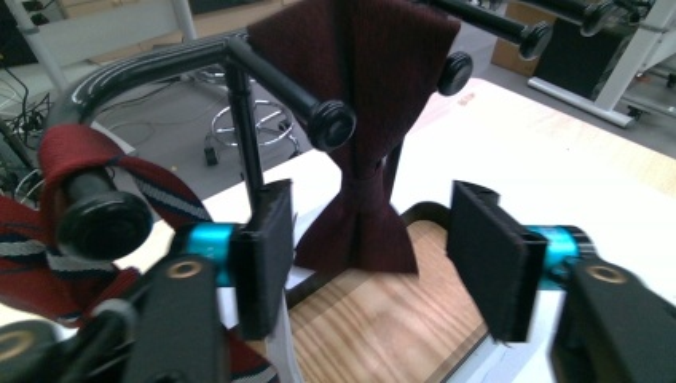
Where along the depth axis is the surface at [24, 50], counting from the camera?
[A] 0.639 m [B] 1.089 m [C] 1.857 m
[C]

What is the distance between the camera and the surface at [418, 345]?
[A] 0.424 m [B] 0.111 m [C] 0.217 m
[C]

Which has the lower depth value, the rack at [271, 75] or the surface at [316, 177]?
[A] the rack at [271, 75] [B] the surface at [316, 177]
[A]

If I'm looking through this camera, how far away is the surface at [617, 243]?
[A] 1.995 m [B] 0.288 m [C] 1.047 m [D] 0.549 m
[B]

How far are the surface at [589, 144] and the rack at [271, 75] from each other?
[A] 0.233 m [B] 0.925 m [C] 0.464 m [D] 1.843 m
[C]

